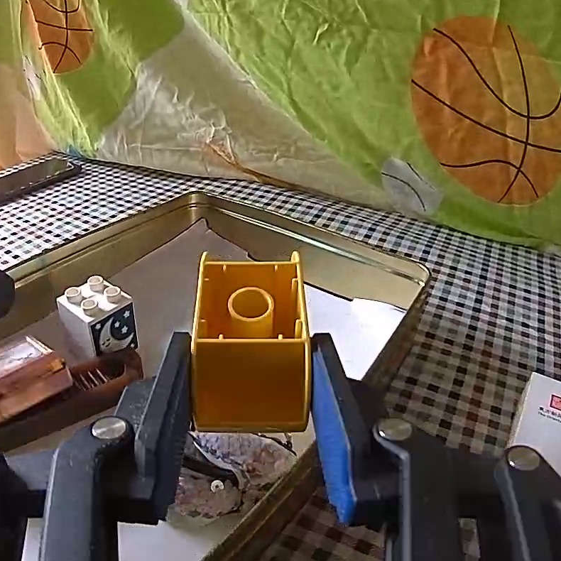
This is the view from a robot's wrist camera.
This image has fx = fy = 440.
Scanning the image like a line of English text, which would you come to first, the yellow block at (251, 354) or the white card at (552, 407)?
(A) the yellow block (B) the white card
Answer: (A)
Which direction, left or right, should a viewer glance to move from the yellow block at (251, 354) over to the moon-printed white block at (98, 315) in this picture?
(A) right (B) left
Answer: (B)
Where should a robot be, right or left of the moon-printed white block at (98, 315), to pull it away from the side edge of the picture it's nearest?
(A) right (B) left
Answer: (A)
